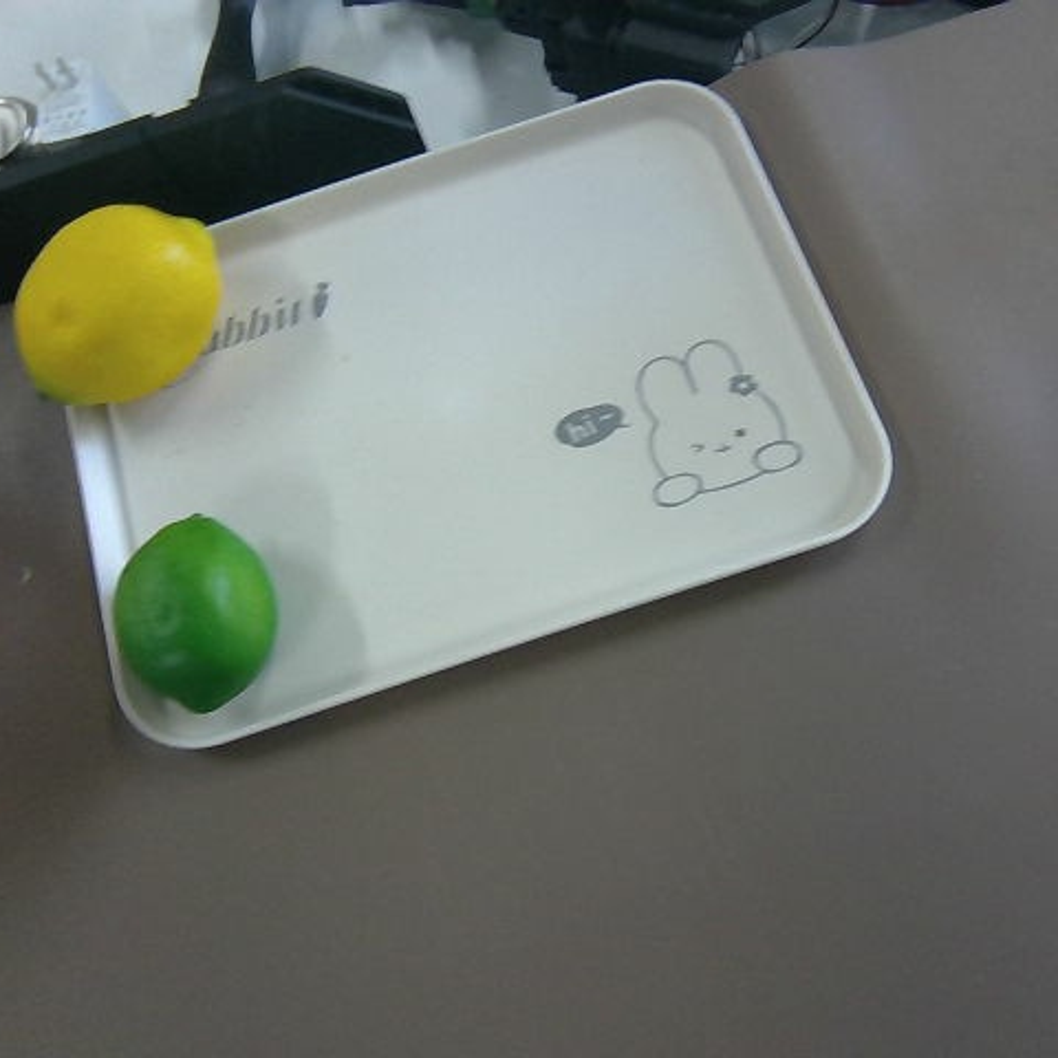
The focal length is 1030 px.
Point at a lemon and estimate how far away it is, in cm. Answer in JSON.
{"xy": [122, 292], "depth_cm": 38.9}
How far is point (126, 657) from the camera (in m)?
0.365
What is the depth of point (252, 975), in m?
0.364
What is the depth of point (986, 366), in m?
0.402
